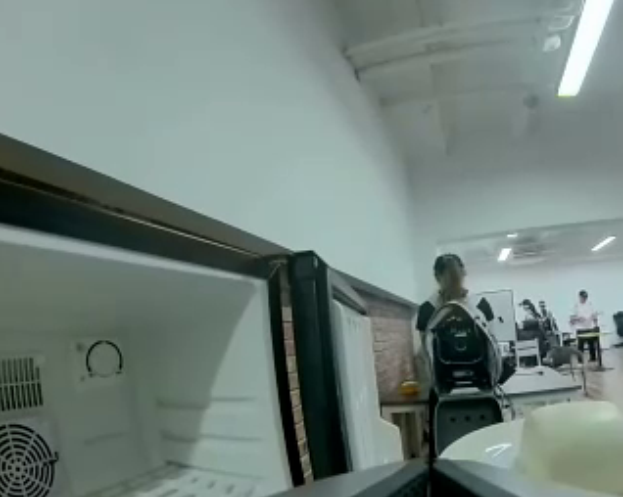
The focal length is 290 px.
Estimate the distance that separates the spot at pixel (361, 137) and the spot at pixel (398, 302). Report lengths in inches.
51.5
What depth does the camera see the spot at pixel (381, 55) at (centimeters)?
171.9
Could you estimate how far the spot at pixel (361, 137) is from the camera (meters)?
1.807
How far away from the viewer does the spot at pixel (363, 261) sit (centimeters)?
149.2
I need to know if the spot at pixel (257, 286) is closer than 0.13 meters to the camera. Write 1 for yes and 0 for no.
0
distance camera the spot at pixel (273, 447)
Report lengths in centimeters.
24.7
